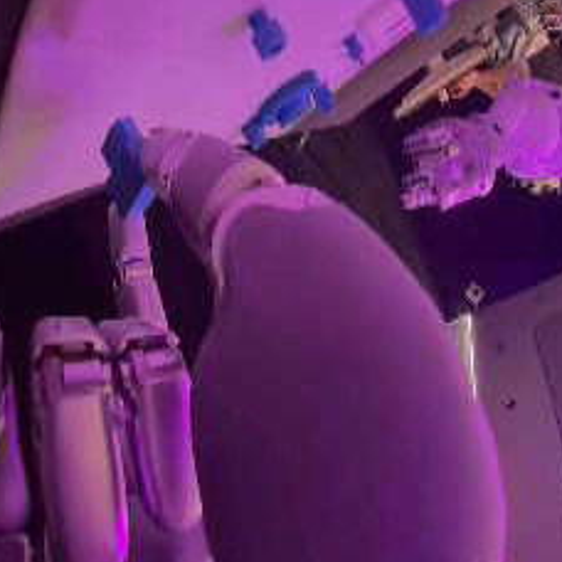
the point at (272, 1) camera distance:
11.5 cm.
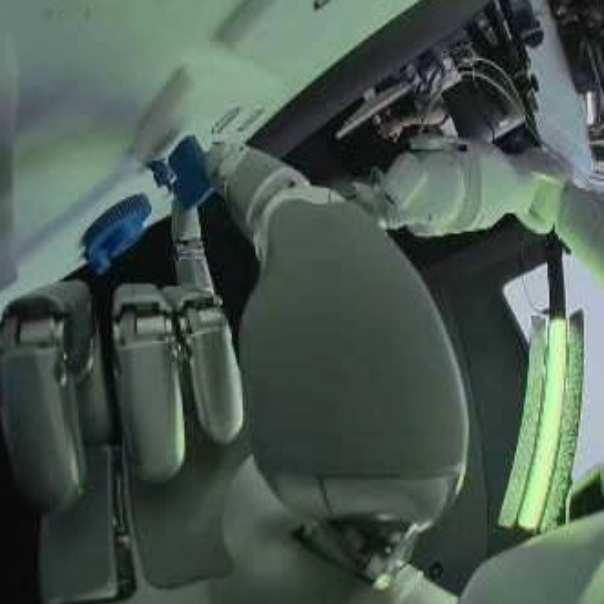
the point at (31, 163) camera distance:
4.3 cm.
